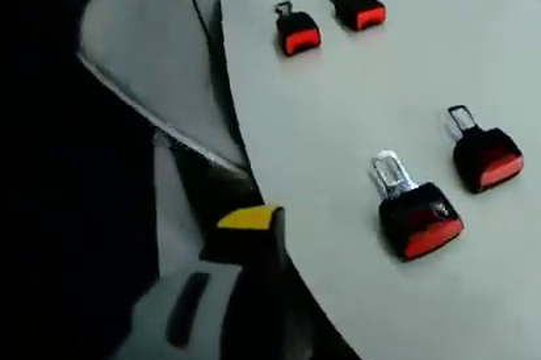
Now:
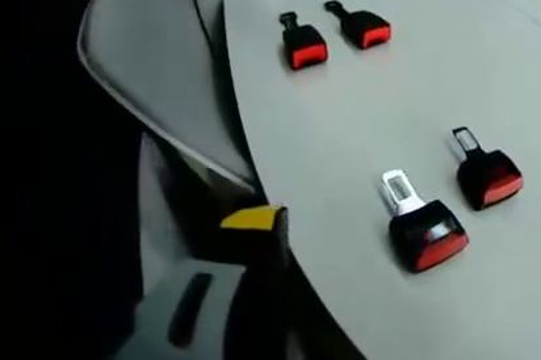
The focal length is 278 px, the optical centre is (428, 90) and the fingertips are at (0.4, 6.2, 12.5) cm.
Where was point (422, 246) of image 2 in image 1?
[413, 232]
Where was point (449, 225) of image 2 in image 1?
[441, 209]
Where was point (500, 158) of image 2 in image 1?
[499, 136]
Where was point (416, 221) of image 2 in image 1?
[407, 205]
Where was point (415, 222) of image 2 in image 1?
[406, 206]
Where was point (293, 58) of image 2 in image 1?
[286, 44]
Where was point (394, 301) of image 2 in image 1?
[386, 292]
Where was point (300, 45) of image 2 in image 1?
[292, 31]
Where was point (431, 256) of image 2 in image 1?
[423, 243]
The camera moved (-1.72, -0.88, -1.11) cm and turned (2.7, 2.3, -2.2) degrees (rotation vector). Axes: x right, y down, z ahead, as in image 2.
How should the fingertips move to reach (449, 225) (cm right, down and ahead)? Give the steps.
Same point in image 1: (441, 209)
Lens distortion: significant, but it mostly cancels in the depth
Without the rotation = (441, 209) rotated by (-2.7, -2.3, 2.2) degrees = (425, 225)
Parallax in x = 425 - 449 = -24 px
Pixels from centre = 425 - 428 = -3 px
Depth = (focal length · move right - pixels from centre · move ahead) / parallax = (278 · (-1.72) - (-3) · (-1.11)) / (-24) = (-478.16 - 3.33) / (-24) = -481.49 / (-24) = 20.1 cm
Right of the camera ≈ 1.7 cm
Down from the camera ≈ 10.7 cm
Offset = (right, down, depth) - fingertips = (1.7, 10.7, 20.1) - (0.4, 6.2, 12.5) = (1.3, 4.5, 7.6) cm
Between the fingers? no
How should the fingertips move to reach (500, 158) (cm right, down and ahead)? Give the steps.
Same point in image 1: (499, 136)
Lens distortion: too large to triangulate
Estimated depth ≈ 24.8 cm
Right of the camera ≈ 6.8 cm
Down from the camera ≈ 6.3 cm
Offset = (right, down, depth) - fingertips = (6.8, 6.3, 24.8) - (0.4, 6.2, 12.5) = (6.4, 0.1, 12.3) cm
Between the fingers? no
